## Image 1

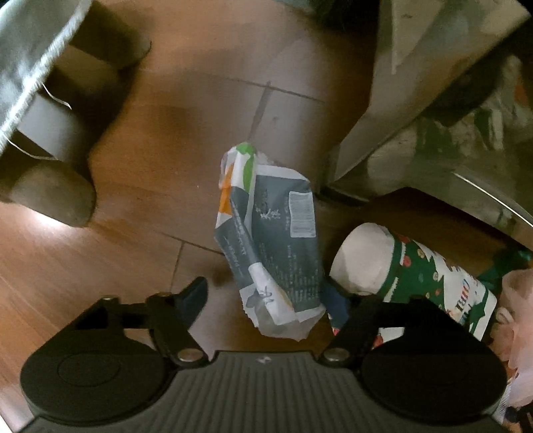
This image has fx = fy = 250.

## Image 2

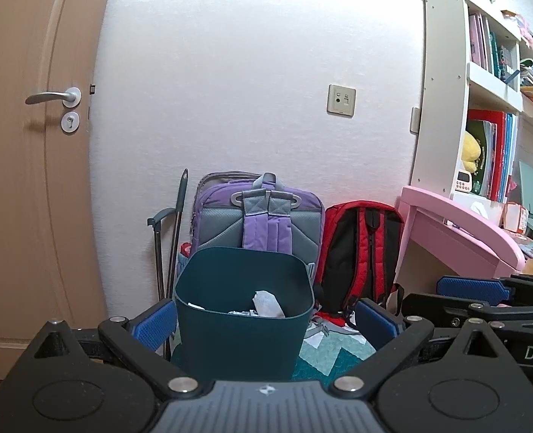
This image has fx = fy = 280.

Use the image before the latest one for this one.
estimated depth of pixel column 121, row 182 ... 18.5 centimetres
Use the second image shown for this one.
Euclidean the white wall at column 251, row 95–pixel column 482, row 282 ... 71.5 centimetres
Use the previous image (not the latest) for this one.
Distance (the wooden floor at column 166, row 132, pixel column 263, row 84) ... 9.1 centimetres
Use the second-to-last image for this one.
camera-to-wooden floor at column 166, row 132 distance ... 18.6 centimetres
